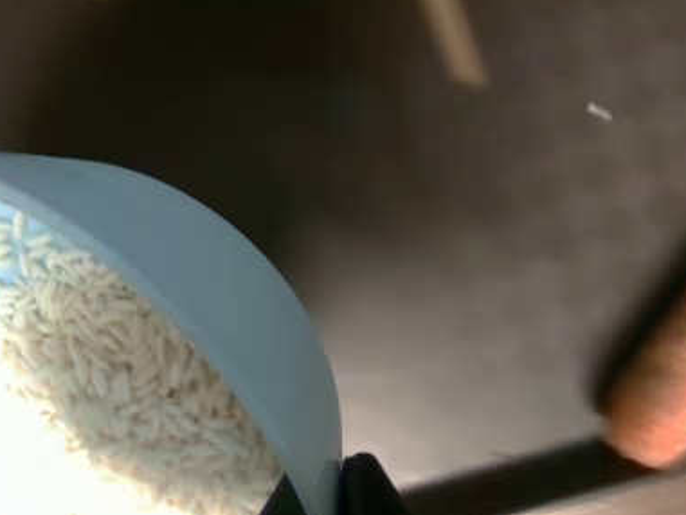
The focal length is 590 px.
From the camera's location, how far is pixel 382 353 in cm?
19.4

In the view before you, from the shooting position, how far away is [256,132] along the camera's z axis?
187 millimetres

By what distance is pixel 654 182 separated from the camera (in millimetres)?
186

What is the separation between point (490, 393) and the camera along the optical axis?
7.67 inches

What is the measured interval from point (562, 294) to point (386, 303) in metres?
0.057

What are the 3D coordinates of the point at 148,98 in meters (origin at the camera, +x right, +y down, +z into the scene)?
(-0.062, -0.051, 0.187)

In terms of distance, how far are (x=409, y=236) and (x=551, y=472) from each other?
92 mm

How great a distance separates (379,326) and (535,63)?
3.76 inches

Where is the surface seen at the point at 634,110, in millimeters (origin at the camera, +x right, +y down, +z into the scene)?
(90, -45, 184)

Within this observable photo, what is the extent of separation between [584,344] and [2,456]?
6.58 inches

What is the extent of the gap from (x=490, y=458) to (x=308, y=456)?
141 mm

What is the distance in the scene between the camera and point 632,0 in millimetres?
180

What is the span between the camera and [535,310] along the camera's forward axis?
0.191m

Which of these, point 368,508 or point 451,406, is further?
point 451,406

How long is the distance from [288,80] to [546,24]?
8.1cm

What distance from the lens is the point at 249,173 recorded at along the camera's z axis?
189mm

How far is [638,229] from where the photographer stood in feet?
0.615

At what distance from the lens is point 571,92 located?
183mm

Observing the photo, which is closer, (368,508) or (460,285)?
(368,508)

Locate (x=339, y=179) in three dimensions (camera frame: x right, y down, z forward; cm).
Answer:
(-0.1, -2.5, 18.8)
